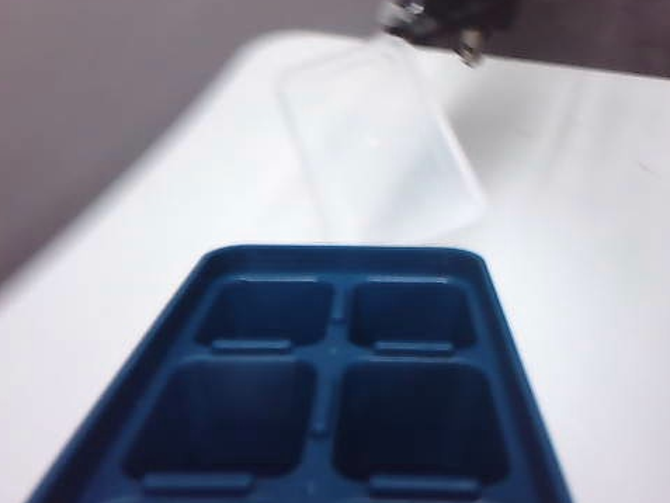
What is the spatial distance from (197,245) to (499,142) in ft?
0.716

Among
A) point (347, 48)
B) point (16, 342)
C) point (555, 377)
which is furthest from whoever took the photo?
point (347, 48)

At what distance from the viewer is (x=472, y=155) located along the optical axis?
0.437 meters

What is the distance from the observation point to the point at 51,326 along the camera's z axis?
1.172 ft

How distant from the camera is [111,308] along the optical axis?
0.363m

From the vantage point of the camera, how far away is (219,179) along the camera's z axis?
44.5 cm

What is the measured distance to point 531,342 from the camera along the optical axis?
314 millimetres

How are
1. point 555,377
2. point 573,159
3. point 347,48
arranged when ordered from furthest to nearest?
point 347,48 > point 573,159 > point 555,377

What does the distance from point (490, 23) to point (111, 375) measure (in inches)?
10.82

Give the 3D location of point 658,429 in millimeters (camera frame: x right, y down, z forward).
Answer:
(141, 78, 273)

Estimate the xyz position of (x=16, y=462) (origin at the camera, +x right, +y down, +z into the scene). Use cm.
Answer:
(-14.0, 9.3, 29.8)

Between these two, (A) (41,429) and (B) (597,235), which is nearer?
(A) (41,429)

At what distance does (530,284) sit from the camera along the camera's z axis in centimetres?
34.3

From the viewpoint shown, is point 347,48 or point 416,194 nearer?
point 416,194

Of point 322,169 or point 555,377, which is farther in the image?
point 322,169

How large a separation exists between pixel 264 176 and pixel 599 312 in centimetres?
23.6

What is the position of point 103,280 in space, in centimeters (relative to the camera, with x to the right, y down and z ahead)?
(-13.3, 1.6, 38.1)

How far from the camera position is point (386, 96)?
510 mm

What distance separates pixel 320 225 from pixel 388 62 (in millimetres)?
221

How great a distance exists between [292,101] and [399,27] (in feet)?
0.671

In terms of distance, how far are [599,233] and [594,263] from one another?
0.026m

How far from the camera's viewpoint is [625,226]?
368 millimetres

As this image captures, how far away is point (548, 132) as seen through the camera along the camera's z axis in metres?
0.446
